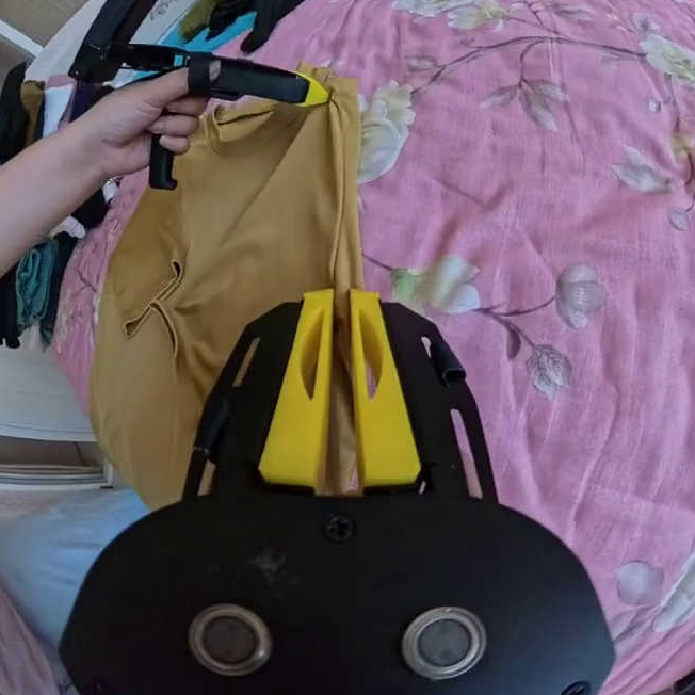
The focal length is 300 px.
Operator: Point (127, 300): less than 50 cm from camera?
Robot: Yes
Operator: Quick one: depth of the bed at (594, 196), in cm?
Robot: ~13.5 cm
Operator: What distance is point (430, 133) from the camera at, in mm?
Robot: ~189 mm
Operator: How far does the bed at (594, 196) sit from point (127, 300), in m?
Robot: ~0.514 m
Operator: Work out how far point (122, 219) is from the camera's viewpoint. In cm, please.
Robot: ~41.7 cm
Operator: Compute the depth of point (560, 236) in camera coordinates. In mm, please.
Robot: ~145 mm
